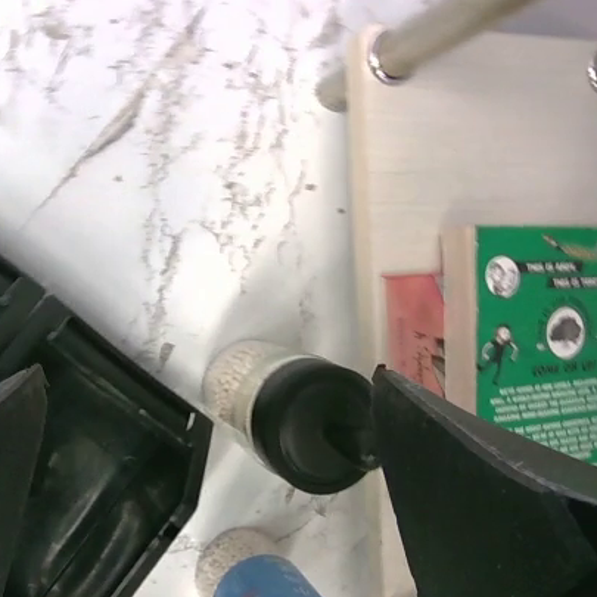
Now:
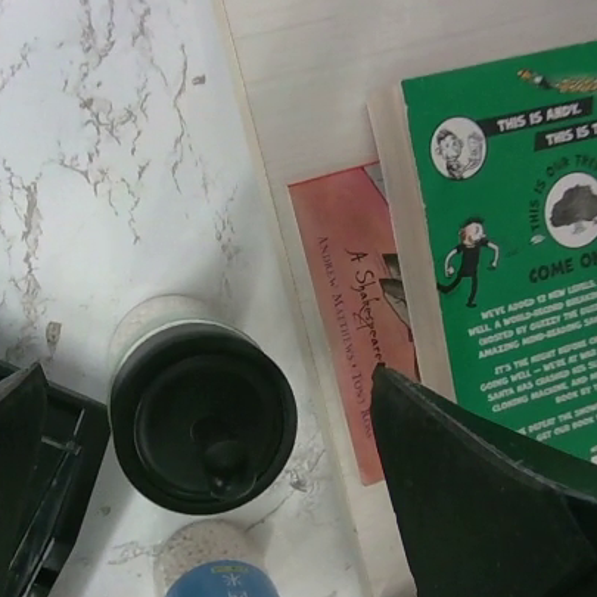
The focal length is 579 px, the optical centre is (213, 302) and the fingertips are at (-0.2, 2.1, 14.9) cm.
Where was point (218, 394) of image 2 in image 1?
[342, 409]
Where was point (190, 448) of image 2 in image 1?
[321, 444]
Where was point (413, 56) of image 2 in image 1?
[474, 210]
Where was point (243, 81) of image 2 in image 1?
[369, 201]
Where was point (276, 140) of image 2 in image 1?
[380, 244]
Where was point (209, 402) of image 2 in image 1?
[333, 414]
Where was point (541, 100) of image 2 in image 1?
[553, 256]
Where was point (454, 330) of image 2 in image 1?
[482, 398]
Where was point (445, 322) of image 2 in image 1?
[478, 391]
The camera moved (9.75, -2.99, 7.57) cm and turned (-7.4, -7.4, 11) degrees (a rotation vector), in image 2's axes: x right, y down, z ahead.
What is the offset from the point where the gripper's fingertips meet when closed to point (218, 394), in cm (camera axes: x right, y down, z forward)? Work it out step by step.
Same point in image 1: (342, 409)
Lens distortion: small
With the camera's turn undone = (342, 409) rotated by (7.4, 7.4, -11) degrees = (432, 302)
Parallax in x = 432 - 218 = 214 px
Pixels from centre = 432 - 213 = 219 px
Depth = (focal length * move right - pixels from centre * move ahead) / parallax = (579 * 9.75 - 219 * 7.57) / 214 = (5645.25 - 1657.83) / 214 = 3987.42 / 214 = 18.6 cm
Right of the camera = (x - centre x) * depth / focal length = (218 - 213) * 18.6 / 579 = 0.2 cm
Down from the camera = (y - centre y) * depth / focal length = (394 - 302) * 18.6 / 579 = 3.0 cm
From the fingertips = (right, down, depth) - fingertips = (0.2, 3.0, 18.6) - (-0.2, 2.1, 14.9) = (0.4, 0.9, 3.7) cm
Between the fingers? no
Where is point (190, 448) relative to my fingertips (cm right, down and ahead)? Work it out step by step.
Same point in image 1: (321, 444)
Lens distortion: small
With the camera's turn undone = (321, 444) rotated by (7.4, 7.4, -11) degrees = (416, 340)
Parallax in x = 416 - 190 = 226 px
Pixels from centre = 416 - 213 = 203 px
Depth = (focal length * move right - pixels from centre * move ahead) / parallax = (579 * 9.75 - 203 * 7.57) / 226 = (5645.25 - 1536.71) / 226 = 4108.54 / 226 = 18.2 cm
Right of the camera = (x - centre x) * depth / focal length = (190 - 213) * 18.2 / 579 = -0.7 cm
Down from the camera = (y - centre y) * depth / focal length = (448 - 302) * 18.2 / 579 = 4.6 cm
From the fingertips = (right, down, depth) - fingertips = (-0.7, 4.6, 18.2) - (-0.2, 2.1, 14.9) = (-0.5, 2.5, 3.3) cm
Between the fingers? no
